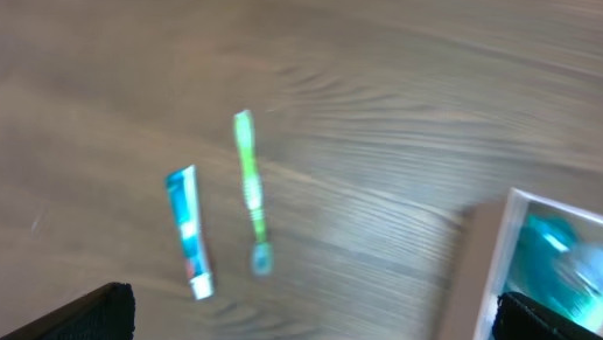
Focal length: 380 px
Is the spot at (x=570, y=212) nearer the camera than the spot at (x=202, y=297), or is it the reverse?
Answer: the spot at (x=570, y=212)
Estimate, in the real 3D scene, the distance from the spot at (x=369, y=153) to the spot at (x=570, y=212).
Answer: 0.206 metres
If I'm looking through this camera, how far away is the spot at (x=469, y=164)?
Answer: 0.436 metres
What's the range from the camera to the spot at (x=121, y=181)?
Answer: 0.450 metres
distance camera the spot at (x=369, y=153)
Answer: 0.444 metres
How far away from the viewer does the spot at (x=367, y=61) sit?
Answer: 0.467 metres
Estimate how far from the lens the spot at (x=587, y=185) is.
Answer: 0.426 metres
